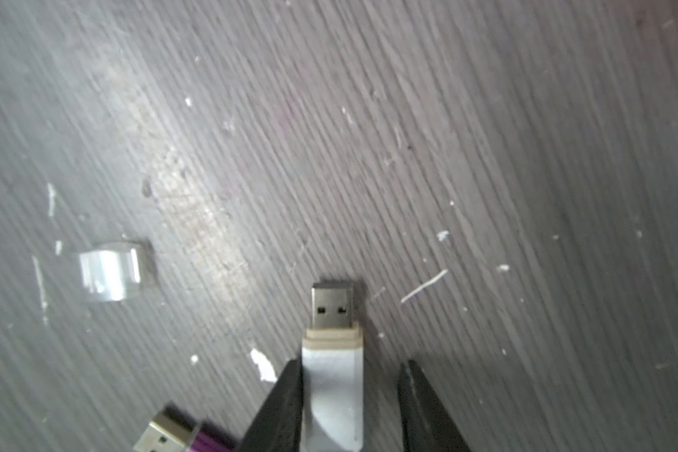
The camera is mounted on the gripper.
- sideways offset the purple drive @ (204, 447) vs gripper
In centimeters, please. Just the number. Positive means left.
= 4.9
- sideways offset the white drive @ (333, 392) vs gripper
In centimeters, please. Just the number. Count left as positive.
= 0.7
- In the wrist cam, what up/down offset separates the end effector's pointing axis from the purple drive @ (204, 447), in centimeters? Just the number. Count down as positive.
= 2.0
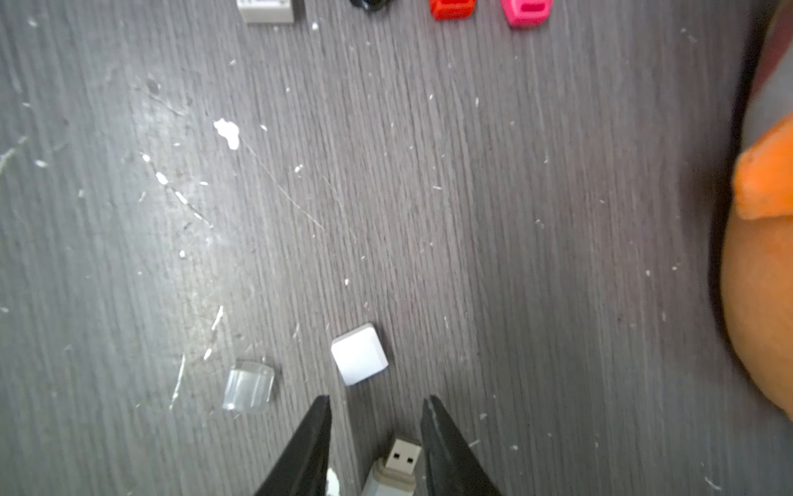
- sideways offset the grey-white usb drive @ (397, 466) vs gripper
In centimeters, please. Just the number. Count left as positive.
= -0.6
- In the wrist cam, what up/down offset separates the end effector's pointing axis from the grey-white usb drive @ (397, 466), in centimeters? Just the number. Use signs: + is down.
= 3.7
